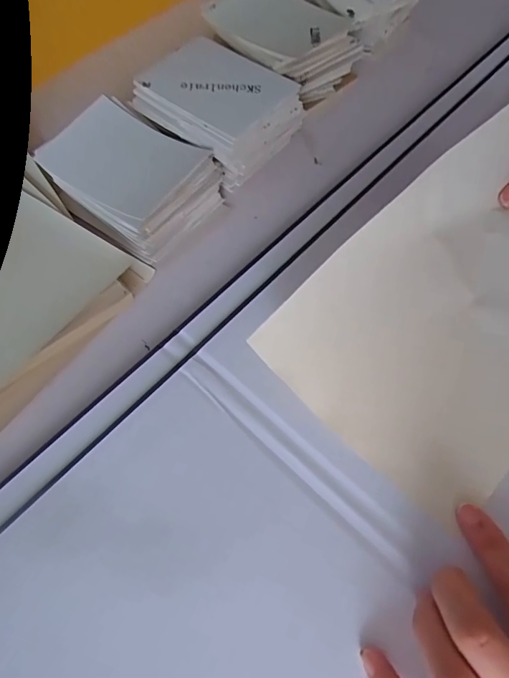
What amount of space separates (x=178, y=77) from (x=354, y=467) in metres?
0.323

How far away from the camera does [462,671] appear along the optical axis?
168 mm

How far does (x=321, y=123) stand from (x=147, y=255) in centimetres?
20.3

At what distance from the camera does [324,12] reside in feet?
1.238

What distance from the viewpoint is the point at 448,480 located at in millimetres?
233

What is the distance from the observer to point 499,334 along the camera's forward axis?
10.08 inches

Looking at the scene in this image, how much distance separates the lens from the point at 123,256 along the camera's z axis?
31.5cm

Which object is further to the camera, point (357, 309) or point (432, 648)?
point (357, 309)

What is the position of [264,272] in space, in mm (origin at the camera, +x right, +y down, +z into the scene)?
(8, -48, 306)

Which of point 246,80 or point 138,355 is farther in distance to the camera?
point 246,80

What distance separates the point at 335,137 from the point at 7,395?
337 mm

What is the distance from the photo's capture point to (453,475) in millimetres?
234

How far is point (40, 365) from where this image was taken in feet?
0.926

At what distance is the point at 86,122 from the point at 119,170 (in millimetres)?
49

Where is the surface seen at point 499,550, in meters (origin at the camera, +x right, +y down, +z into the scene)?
(0.121, 0.104, 0.208)

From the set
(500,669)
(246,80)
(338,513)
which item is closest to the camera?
(500,669)

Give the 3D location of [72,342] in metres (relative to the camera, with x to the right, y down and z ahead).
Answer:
(-0.124, 0.002, 0.288)

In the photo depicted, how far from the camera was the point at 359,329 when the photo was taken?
0.248 meters

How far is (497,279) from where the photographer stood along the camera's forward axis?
0.269 m

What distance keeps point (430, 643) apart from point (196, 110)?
1.177ft

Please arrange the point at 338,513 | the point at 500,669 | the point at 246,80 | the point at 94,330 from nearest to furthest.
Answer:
the point at 500,669 < the point at 338,513 < the point at 94,330 < the point at 246,80

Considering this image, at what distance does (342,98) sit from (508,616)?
0.409 metres

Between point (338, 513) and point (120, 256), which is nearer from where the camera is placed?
point (338, 513)
